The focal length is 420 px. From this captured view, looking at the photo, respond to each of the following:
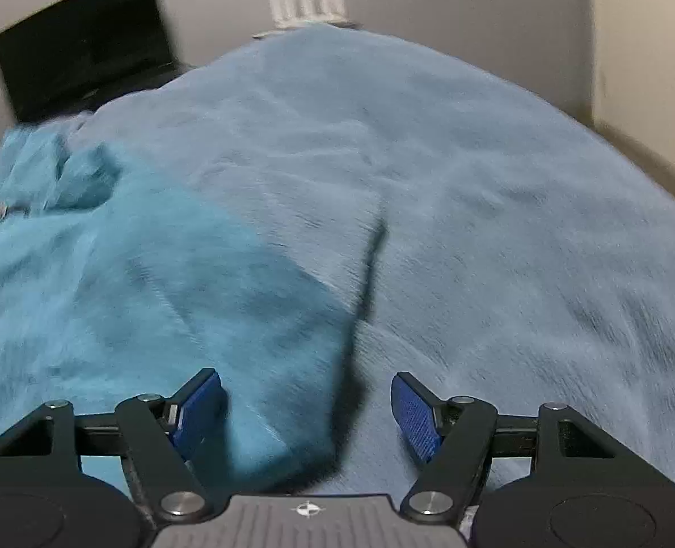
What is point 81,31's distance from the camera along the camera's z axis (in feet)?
3.907

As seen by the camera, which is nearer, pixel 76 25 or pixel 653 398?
pixel 653 398

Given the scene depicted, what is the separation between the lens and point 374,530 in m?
0.052

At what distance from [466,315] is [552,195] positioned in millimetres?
134

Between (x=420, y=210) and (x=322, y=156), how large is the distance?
120 mm

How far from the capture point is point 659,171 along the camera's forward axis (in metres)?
1.467

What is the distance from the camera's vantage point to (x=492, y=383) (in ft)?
0.554

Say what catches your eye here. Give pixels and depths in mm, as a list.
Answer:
- bed cover [503,223]: 248 mm

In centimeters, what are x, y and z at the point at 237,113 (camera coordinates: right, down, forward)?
(-12.1, -19.9, 49.1)

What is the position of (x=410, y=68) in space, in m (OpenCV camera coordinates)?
(0.089, -0.241, 0.456)

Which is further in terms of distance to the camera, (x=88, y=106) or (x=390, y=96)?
(x=88, y=106)

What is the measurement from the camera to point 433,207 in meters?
0.270

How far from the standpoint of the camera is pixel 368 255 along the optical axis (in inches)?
9.22

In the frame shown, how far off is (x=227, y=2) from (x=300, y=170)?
1485mm

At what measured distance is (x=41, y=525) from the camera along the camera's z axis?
1.62 inches

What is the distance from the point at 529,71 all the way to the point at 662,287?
1995 millimetres

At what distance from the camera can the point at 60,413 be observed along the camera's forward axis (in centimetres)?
7.6
